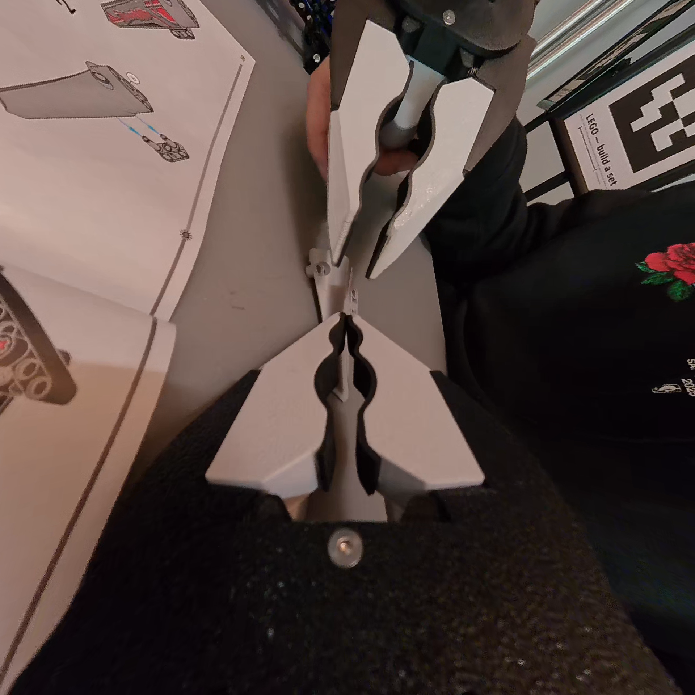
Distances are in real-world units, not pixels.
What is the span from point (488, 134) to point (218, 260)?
0.450 ft

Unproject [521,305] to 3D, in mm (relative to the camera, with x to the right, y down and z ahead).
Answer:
(176, -42, 296)

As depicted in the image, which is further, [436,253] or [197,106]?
[436,253]

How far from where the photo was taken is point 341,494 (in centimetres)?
14.5

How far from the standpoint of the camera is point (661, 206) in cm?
27.1

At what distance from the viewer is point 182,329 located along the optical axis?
10.9 centimetres

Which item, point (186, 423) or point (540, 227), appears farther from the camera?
point (540, 227)

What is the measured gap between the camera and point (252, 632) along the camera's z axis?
41 mm

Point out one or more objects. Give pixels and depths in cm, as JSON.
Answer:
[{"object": "open instruction booklet", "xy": [113, 188], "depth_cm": 9.5}, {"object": "grey table", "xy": [256, 263], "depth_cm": 14.4}, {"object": "thin white Lego panel", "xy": [333, 291], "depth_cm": 16.9}, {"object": "framed marker sign", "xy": [658, 113], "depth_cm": 53.9}]

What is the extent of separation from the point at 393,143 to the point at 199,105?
10.7cm

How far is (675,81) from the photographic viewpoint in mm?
522

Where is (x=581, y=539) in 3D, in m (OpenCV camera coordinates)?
(0.044, 0.036, 0.055)

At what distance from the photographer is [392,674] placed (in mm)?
38

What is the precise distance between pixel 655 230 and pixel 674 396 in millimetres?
152

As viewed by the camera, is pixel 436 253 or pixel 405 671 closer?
pixel 405 671

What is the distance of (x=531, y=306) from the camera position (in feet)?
0.952

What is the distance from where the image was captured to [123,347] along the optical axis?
0.251ft

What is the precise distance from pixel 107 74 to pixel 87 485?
0.146 metres
